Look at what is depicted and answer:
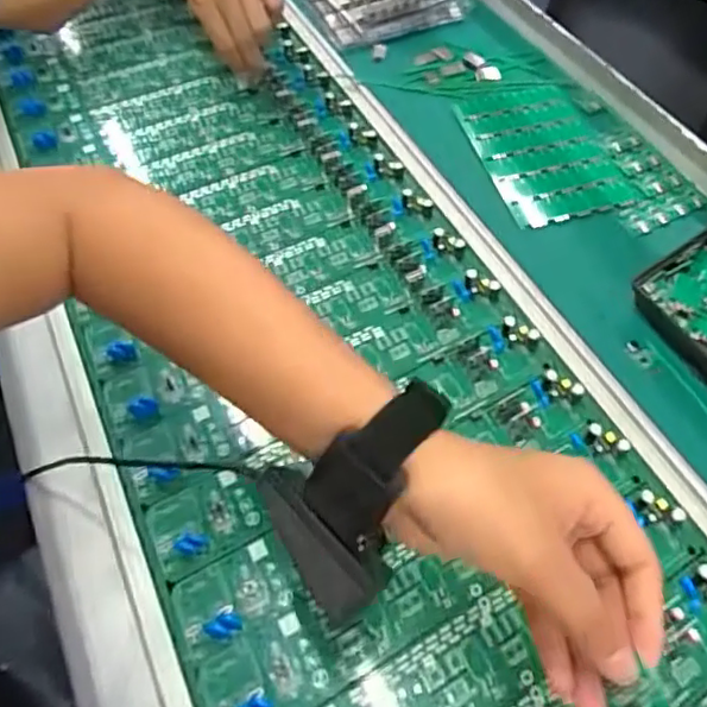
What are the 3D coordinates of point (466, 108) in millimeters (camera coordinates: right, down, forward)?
(110, -240, 617)

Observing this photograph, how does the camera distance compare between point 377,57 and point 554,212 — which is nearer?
point 554,212

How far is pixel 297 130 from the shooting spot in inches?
24.36

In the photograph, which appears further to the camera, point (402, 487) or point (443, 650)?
point (443, 650)

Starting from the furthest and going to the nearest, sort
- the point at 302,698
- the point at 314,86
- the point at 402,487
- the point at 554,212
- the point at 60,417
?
the point at 314,86, the point at 554,212, the point at 60,417, the point at 302,698, the point at 402,487

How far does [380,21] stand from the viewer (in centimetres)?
66.8

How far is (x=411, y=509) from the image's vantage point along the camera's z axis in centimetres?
28.7

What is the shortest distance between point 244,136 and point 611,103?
35.6 cm

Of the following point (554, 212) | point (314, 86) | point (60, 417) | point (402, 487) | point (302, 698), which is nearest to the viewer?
point (402, 487)

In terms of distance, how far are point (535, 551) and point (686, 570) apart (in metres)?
0.19

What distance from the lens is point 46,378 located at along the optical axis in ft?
1.57

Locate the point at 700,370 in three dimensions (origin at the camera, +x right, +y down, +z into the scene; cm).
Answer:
(23.8, 0.9, 45.3)

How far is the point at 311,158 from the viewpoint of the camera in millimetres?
599

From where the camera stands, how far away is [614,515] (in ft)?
0.97

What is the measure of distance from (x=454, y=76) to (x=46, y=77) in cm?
41.4

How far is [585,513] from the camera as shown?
294 mm

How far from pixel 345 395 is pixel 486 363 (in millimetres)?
196

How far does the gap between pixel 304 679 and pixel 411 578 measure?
75 millimetres

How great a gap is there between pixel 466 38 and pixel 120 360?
0.47 meters

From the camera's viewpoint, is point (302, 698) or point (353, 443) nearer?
point (353, 443)

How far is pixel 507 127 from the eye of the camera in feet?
1.96

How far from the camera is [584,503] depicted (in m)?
0.29

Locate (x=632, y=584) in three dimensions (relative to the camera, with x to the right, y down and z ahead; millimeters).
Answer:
(118, 92, 297)
